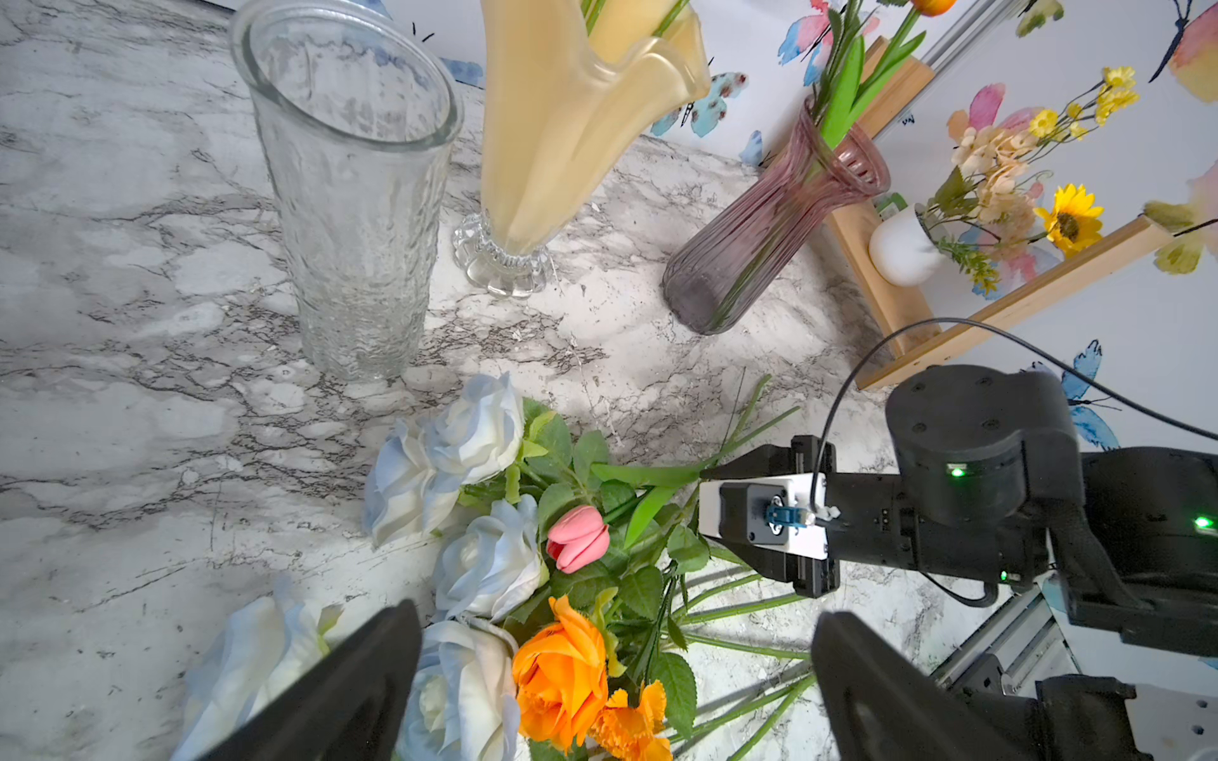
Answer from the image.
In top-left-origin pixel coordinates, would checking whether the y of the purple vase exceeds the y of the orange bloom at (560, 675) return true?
no
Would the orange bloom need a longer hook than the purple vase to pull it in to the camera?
no
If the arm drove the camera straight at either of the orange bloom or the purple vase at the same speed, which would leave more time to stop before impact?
the purple vase
